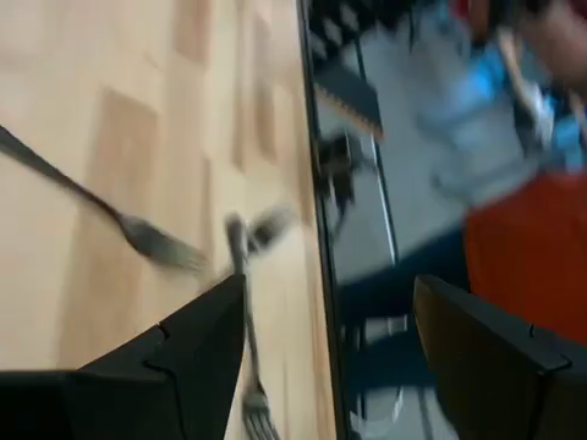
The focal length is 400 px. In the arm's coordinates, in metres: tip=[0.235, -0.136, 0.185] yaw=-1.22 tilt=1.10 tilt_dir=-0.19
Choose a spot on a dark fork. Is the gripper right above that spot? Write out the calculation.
Dark fork: pixel (153, 243)
Where the gripper would land: (81, 373)
Error right in the picture ~ 0.025 m
Error up in the picture ~ 0.092 m
Picture right, in the arm's axes = (cos(yaw), sin(yaw)) = (cos(-1.22), sin(-1.22)) = (0.344, -0.939)
Picture up, in the arm's axes = (-sin(yaw), cos(yaw)) = (0.939, 0.344)
Move = error right * picture right + error up * picture up = 0.025 * (0.344, -0.939) + 0.092 * (0.939, 0.344) = (0.095, 0.008) m
New position = tip + move = (0.235, -0.136) + (0.095, 0.008) = (0.330, -0.128) m
Distance to move = sqrt(0.095**2 + 0.008**2) = 0.095 m
Lined up (within 0.02 m)? 0.095 >= 0.02, so no
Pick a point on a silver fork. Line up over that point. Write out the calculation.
Silver fork: pixel (246, 242)
Where the gripper would land: (81, 373)
Error right in the picture ~ 0.107 m
Error up in the picture ~ 0.122 m
Picture right, in the arm's axes = (cos(yaw), sin(yaw)) = (cos(-1.22), sin(-1.22)) = (0.344, -0.939)
Picture up, in the arm's axes = (-sin(yaw), cos(yaw)) = (0.939, 0.344)
Move = error right * picture right + error up * picture up = 0.107 * (0.344, -0.939) + 0.122 * (0.939, 0.344) = (0.151, -0.059) m
New position = tip + move = (0.235, -0.136) + (0.151, -0.059) = (0.386, -0.195) m
Distance to move = sqrt(0.151**2 + (-0.059)**2) = 0.162 m
Lined up before the move (within 0.02 m)? 0.162 >= 0.02, so no
